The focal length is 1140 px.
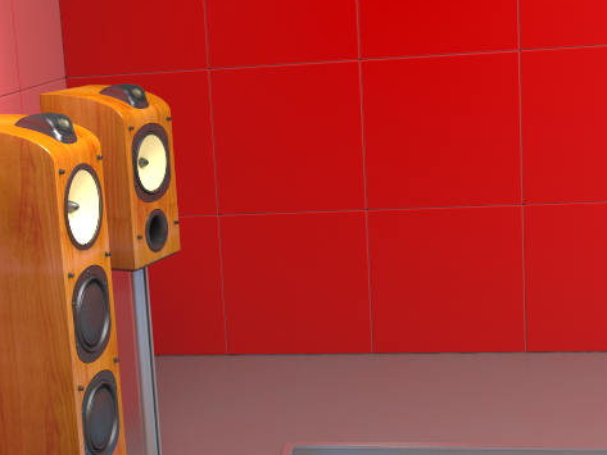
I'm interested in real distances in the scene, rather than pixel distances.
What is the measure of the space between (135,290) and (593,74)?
5.85 feet

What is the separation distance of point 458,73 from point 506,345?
92 centimetres

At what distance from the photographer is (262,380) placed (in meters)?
3.73

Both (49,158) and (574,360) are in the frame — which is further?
(574,360)

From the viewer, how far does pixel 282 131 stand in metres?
3.81

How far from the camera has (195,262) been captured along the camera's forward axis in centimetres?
393

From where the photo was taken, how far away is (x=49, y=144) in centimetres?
200

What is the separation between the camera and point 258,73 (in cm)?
378

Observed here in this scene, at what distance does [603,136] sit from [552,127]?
159 mm

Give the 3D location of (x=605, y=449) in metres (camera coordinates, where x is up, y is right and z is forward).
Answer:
(-0.58, 0.78, 3.12)

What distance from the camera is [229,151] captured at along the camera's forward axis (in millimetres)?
3840

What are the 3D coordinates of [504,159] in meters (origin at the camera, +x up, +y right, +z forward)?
(0.22, 0.64, 3.78)

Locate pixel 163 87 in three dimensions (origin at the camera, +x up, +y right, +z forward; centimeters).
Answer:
(47, -47, 381)

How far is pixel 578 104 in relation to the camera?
12.2ft

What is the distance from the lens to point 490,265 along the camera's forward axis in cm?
386

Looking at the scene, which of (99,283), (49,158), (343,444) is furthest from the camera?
(343,444)

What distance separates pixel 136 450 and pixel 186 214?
4.21 ft

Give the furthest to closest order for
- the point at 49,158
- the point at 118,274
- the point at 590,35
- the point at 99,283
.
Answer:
the point at 590,35
the point at 118,274
the point at 99,283
the point at 49,158

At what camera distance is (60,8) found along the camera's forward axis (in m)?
3.78

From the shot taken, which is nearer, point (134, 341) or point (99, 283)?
point (99, 283)

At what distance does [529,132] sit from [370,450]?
3.97 ft

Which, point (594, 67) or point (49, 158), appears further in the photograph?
point (594, 67)

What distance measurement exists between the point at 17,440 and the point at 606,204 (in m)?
2.30
